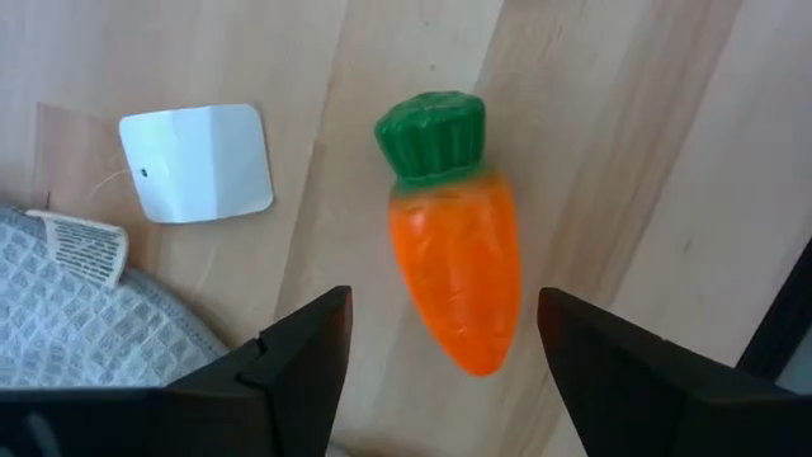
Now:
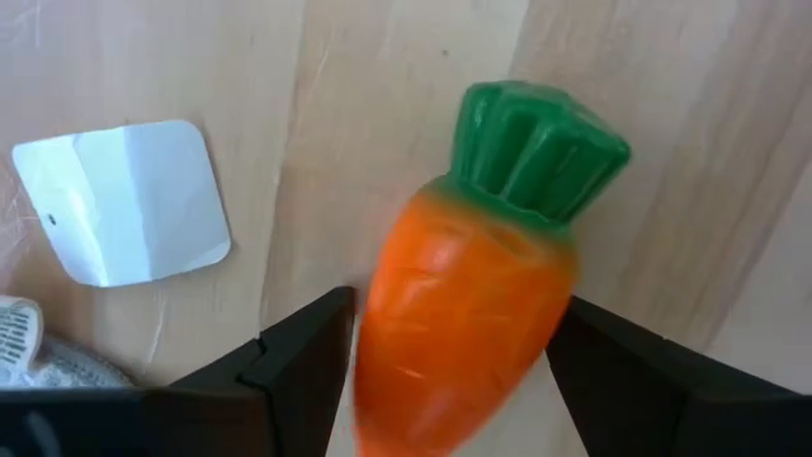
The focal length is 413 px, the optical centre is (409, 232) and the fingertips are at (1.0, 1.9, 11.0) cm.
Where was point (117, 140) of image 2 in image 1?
[201, 116]
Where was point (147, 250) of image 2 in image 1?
[214, 197]
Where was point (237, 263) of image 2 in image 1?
[277, 211]
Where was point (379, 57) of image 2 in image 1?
[388, 69]
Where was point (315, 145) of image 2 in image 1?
[340, 129]
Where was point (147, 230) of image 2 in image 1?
[216, 181]
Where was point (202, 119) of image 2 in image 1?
[260, 105]
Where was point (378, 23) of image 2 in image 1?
[387, 48]
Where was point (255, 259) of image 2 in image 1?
[290, 209]
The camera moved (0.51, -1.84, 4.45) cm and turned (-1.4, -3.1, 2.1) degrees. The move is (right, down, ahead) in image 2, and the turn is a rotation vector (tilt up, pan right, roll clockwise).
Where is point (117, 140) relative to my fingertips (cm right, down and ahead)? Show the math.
In image 1: (201, 116)
Lens distortion: small
Corrected for the turn = (201, 116) rotated by (1.4, 3.1, -2.1) degrees = (223, 115)
Disparity in x = 223 - 117 = 106 px
Pixels from centre = 223 - 409 = -186 px
Depth = (focal length × move right - pixels from centre × move ahead) / disparity = (413 × 0.51 - (-186) × 4.45) / 106 = (210.63 - (-827.7)) / 106 = 1038.33 / 106 = 9.8 cm
Right of the camera ≈ -7.1 cm
Down from the camera ≈ -2.2 cm
Offset = (right, down, depth) - fingertips = (-7.1, -2.2, 9.8) - (1.0, 1.9, 11.0) = (-8.1, -4.1, -1.2) cm
Between the fingers? no
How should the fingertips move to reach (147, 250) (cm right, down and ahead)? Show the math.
In image 1: (214, 197)
Lens distortion: small
Corrected for the turn = (214, 197) rotated by (1.4, 3.1, -2.1) degrees = (239, 194)
Disparity in x = 239 - 147 = 92 px
Pixels from centre = 239 - 409 = -170 px
Depth = (focal length × move right - pixels from centre × move ahead) / disparity = (413 × 0.51 - (-170) × 4.45) / 92 = (210.63 - (-756.5)) / 92 = 967.13 / 92 = 10.5 cm
Right of the camera = (x - centre x) × depth / focal length = (147 - 409) × 10.5 / 413 = -6.7 cm
Down from the camera = (y - centre y) × depth / focal length = (250 - 232) × 10.5 / 413 = 0.5 cm
Offset = (right, down, depth) - fingertips = (-6.7, 0.5, 10.5) - (1.0, 1.9, 11.0) = (-7.7, -1.4, -0.5) cm
Between the fingers? no
